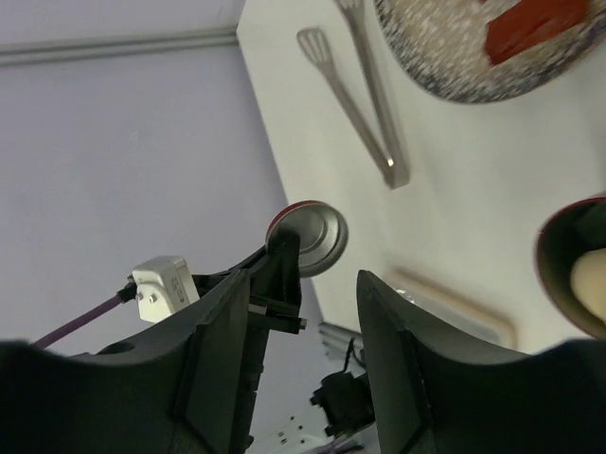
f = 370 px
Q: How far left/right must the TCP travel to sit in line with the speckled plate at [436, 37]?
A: right: 12.7 cm
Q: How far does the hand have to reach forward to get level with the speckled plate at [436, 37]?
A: 28.6 cm
